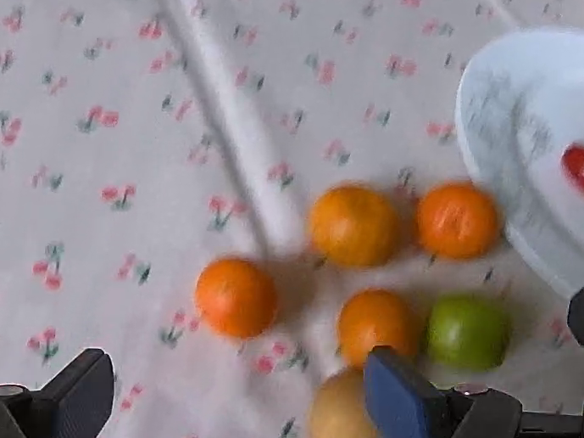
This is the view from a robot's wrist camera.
Question: Tell me the distance from the viewpoint to the green fruit at x=469, y=328. Round it.
Answer: About 0.21 metres.

Question: the orange at x=233, y=294, width
Round it.
Answer: Approximately 0.03 metres.

Question: Do you think the orange at x=233, y=294 or the white plate is closer to the camera?
Answer: Looks like the orange.

